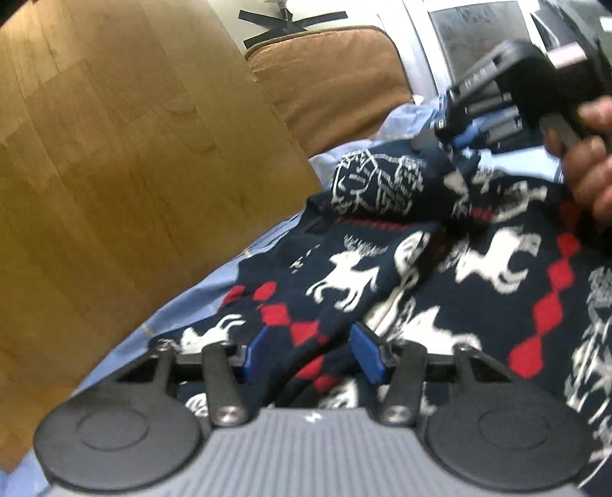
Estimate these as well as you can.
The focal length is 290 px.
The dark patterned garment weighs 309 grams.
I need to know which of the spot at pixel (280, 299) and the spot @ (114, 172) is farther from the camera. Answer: The spot @ (114, 172)
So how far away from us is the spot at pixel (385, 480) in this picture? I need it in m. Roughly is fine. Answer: About 0.04 meters
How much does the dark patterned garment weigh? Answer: The dark patterned garment weighs 309 grams.
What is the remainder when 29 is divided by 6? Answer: The remainder is 5
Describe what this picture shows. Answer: A dark knitted garment with white animals and red diamonds lies on light blue cloth, with black gripper parts at the bottom and a hand holding a black device at the right.
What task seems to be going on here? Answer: Handling or folding a patterned garment
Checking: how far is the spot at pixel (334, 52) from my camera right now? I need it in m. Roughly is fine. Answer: About 0.34 meters
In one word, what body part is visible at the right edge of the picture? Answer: Hand
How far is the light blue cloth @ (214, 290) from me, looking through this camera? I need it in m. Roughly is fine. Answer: About 0.29 meters
